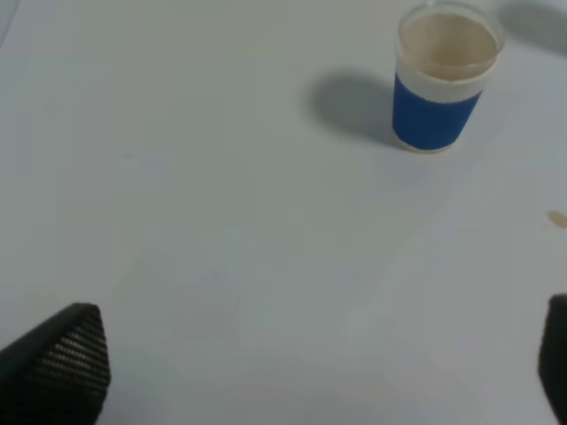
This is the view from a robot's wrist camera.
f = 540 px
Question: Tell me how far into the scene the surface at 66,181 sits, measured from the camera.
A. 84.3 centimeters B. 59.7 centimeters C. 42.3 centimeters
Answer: C

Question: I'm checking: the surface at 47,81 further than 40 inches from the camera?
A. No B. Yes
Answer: A

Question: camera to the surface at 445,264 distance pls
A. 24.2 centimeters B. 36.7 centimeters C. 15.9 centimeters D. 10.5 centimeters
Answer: B

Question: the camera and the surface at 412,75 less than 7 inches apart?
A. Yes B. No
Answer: B

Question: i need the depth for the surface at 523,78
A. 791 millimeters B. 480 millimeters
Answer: B

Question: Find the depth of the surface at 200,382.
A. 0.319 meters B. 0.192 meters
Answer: A

